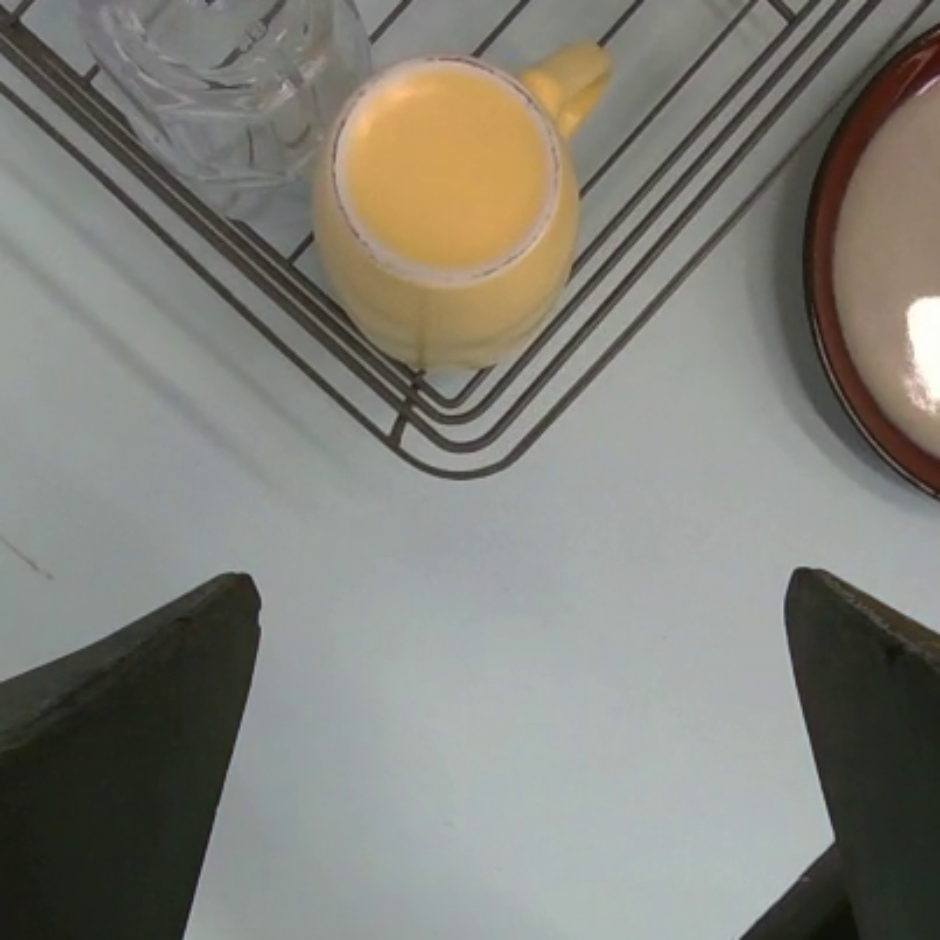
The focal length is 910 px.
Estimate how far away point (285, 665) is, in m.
0.349
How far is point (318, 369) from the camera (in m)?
0.344
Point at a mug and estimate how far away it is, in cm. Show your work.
Pixel: (446, 187)
Edge pixels: (316, 169), (577, 220)
Apparent size = √((577 - 316)² + (220 - 169)²) = 266 px
Real size ≈ 6.6 cm
Distance from the camera = focal length × real size / apparent size = 910 × 6.6 / 266 = 22.6 cm
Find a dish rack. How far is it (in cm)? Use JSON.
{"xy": [726, 19], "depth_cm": 34.6}
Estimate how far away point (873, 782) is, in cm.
11.3
